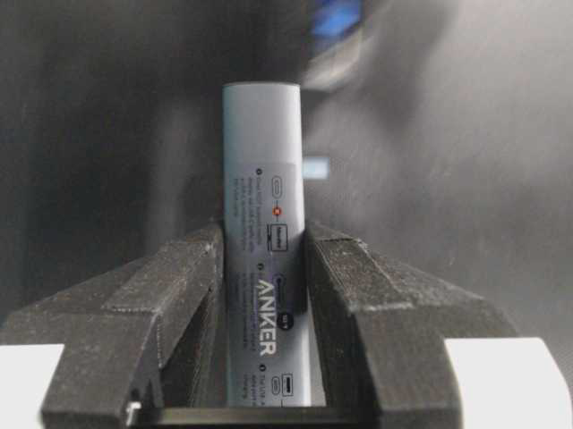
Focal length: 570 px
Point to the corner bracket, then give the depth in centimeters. I can't answer that: there isn't a corner bracket in the photo.
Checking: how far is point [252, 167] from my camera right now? Seen from the camera, point [252, 167] lies at a depth of 14.5 cm.
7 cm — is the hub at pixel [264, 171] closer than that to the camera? Nope.
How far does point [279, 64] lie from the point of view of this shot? From the lens, point [279, 64] is about 20.4 cm away.
